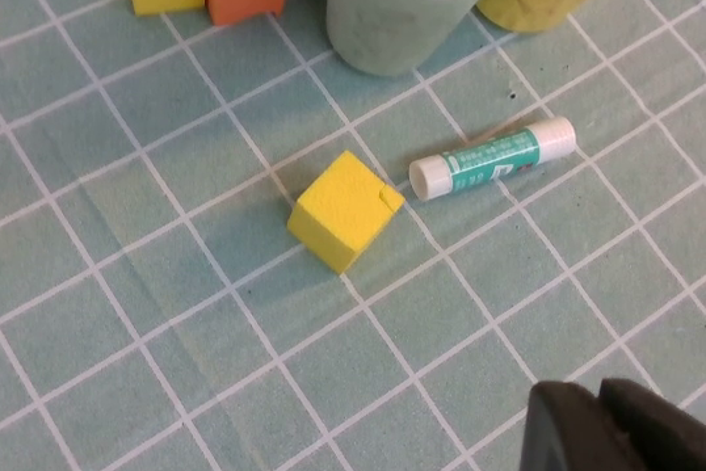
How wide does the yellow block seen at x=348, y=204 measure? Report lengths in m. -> 0.046m or so.
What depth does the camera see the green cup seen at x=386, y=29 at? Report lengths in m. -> Close to 0.364m.
